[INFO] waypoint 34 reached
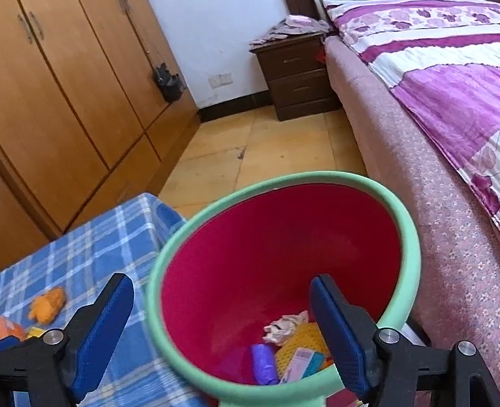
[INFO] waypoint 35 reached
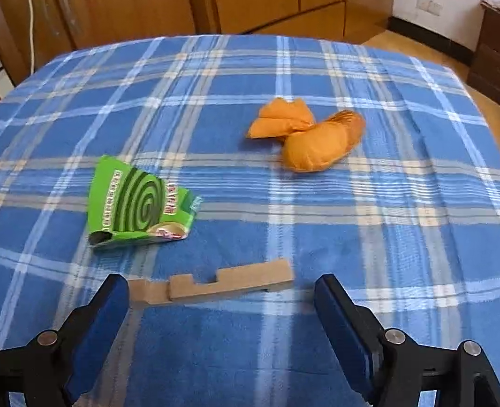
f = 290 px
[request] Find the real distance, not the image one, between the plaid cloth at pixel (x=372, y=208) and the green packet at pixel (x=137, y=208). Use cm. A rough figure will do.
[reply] 13cm
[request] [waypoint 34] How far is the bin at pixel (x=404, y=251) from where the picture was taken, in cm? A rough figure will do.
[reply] 19cm
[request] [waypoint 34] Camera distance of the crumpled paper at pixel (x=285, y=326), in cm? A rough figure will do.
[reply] 42cm
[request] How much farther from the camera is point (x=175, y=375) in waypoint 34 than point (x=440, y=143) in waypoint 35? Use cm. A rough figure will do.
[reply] 3cm
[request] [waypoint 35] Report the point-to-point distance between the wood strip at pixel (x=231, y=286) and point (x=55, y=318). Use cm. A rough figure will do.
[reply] 9cm
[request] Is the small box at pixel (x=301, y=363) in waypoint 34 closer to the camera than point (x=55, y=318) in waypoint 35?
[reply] no
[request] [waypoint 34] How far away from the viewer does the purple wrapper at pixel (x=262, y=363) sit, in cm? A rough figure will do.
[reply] 38cm
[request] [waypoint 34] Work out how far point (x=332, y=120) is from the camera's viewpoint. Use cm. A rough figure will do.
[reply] 166cm
